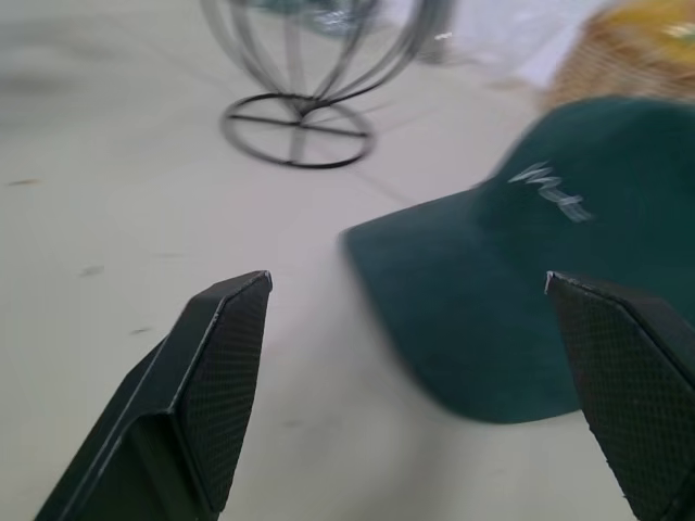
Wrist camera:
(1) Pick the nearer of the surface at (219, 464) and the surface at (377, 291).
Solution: The surface at (219, 464)
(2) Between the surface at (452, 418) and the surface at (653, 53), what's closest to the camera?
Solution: The surface at (452, 418)
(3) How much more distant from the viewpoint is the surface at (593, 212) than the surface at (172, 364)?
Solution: 0.156m
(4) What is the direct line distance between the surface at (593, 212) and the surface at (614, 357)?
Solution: 0.170m
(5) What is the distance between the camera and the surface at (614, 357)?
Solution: 0.075m
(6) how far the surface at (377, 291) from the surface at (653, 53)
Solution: 0.421m
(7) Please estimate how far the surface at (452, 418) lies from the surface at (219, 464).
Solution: 0.157m
